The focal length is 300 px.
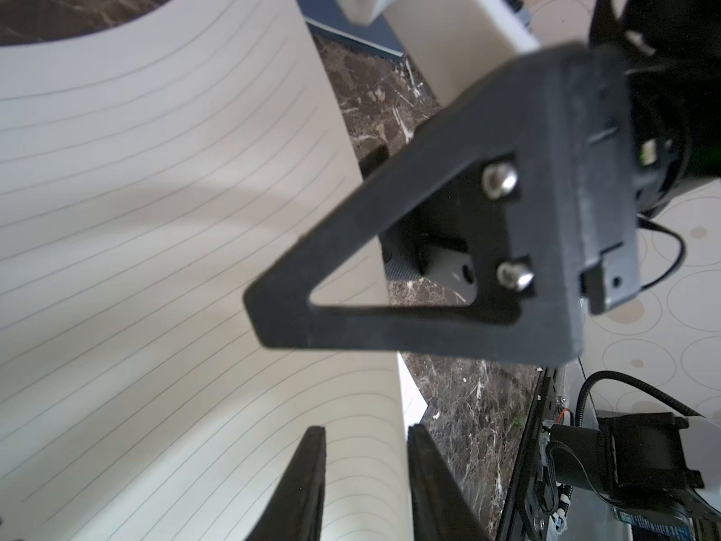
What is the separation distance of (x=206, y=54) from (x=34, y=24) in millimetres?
64

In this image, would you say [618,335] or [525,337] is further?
[618,335]

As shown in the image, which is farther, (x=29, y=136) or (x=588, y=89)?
(x=29, y=136)

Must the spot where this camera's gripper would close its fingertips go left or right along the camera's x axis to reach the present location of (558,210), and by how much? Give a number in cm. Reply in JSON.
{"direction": "right", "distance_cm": 4.0}

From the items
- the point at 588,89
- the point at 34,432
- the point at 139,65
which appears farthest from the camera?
the point at 139,65

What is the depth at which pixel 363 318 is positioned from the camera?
0.07 m

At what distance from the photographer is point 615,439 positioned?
33.0cm

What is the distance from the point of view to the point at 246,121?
171 millimetres

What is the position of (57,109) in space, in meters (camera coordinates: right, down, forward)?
(-0.113, -0.057, 0.115)

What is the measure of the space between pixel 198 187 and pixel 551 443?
0.45m

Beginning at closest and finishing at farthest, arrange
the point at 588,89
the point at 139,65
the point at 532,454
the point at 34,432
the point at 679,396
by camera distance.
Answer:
the point at 588,89, the point at 34,432, the point at 139,65, the point at 532,454, the point at 679,396

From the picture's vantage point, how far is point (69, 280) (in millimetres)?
110

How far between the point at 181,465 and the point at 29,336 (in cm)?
6.8

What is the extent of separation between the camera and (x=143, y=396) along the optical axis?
0.390 ft

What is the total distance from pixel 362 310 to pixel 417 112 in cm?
29.3

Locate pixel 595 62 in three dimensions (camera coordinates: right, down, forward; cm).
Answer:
(4.8, -4.0, 6.1)

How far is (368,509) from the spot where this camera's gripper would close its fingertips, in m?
0.12

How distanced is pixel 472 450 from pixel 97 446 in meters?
0.28

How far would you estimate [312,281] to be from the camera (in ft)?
0.23

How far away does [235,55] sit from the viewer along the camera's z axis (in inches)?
6.79

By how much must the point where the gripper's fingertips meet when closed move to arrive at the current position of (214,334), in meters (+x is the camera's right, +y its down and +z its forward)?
(-0.069, -0.023, 0.045)

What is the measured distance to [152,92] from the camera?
0.14 meters

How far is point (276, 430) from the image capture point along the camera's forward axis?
0.15 meters

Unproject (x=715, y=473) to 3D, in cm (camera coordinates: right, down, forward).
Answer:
(30.8, 16.4, 25.8)

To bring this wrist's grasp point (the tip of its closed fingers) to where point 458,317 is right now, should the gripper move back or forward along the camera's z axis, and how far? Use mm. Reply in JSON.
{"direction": "back", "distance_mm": 20}

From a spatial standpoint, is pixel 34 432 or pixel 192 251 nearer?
pixel 34 432
